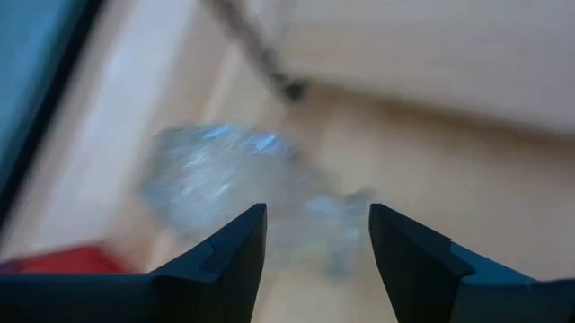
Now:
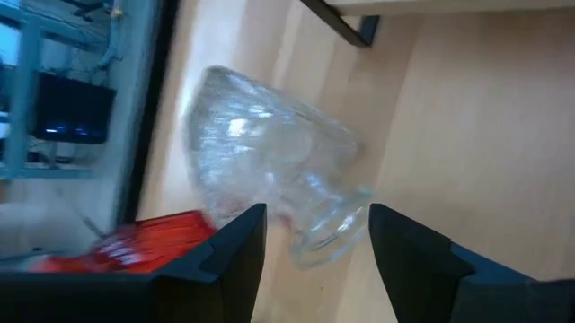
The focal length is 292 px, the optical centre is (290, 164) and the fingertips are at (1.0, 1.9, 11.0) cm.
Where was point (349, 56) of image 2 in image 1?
[277, 111]
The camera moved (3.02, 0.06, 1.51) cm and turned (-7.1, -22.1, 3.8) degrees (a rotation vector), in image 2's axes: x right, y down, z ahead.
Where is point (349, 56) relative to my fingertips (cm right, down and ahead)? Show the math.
Same point in image 1: (277, 111)
Lens distortion: small
Without the rotation = (277, 111) rotated by (7.1, 22.1, -3.8) degrees = (390, 65)
Disparity in x = 390 - 349 = 41 px
Pixels from centre = 390 - 290 = 100 px
Depth = (focal length × move right - pixels from centre × move ahead) / disparity = (292 × 3.02 - 100 × 1.51) / 41 = (881.84 - 151) / 41 = 730.84 / 41 = 17.8 cm
Right of the camera = (x - centre x) × depth / focal length = (349 - 290) × 17.8 / 292 = 3.6 cm
Down from the camera = (y - centre y) × depth / focal length = (56 - 164) × 17.8 / 292 = -6.6 cm
Offset = (right, down, depth) - fingertips = (3.6, -6.6, 17.8) - (1.0, 1.9, 11.0) = (2.6, -8.5, 6.8) cm
Between the fingers? no
